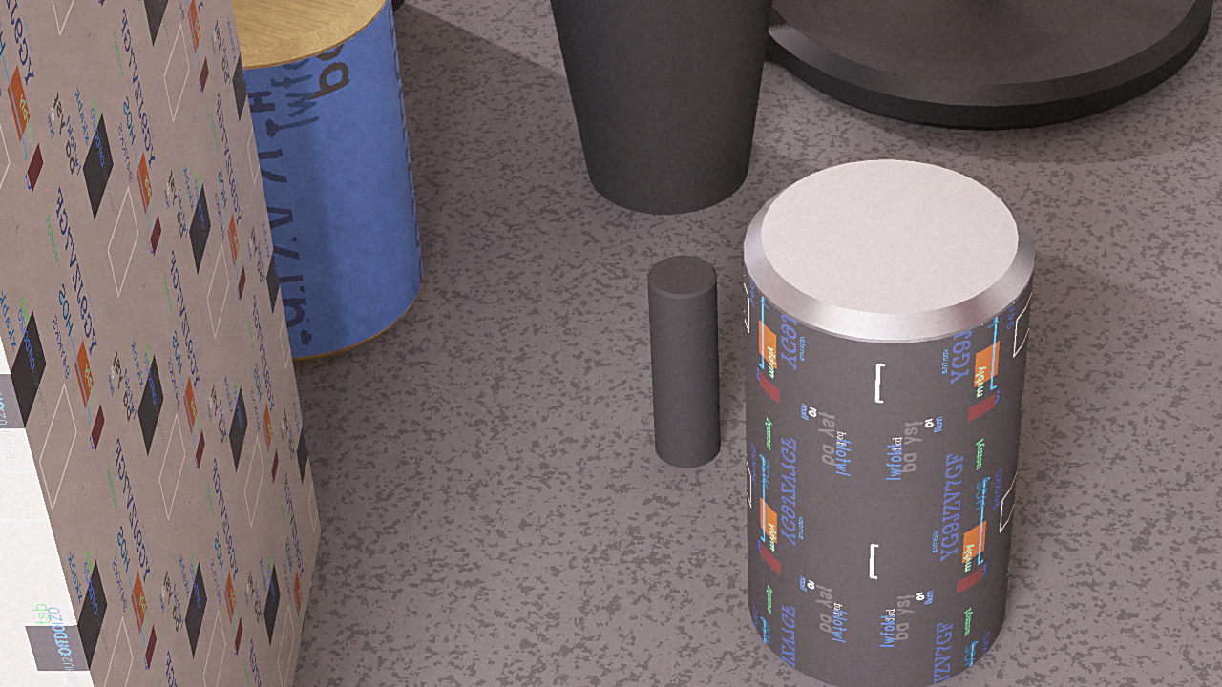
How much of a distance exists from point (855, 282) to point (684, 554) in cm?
13.5

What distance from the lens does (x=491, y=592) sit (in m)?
0.639

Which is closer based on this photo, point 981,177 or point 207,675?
point 207,675

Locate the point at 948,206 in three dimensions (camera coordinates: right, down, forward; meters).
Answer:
(0.078, -0.031, 0.557)

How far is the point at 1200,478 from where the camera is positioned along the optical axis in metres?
0.660

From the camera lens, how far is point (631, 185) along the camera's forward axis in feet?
2.486

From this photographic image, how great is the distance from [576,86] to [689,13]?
55 millimetres

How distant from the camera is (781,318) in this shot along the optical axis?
1.767 ft

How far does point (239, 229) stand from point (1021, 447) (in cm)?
23.7

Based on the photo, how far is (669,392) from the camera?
65.5cm

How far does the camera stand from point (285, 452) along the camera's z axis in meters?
0.610

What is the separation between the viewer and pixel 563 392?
2.296ft

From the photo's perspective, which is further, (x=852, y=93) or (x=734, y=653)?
(x=852, y=93)

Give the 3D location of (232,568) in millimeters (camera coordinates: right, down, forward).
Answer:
(-85, 51, 546)

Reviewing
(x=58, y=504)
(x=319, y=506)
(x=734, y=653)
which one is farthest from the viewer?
(x=319, y=506)

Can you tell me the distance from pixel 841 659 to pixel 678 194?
0.208 m

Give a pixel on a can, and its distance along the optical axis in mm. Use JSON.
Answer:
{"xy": [883, 420], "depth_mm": 542}

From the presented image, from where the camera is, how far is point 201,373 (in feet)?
1.699
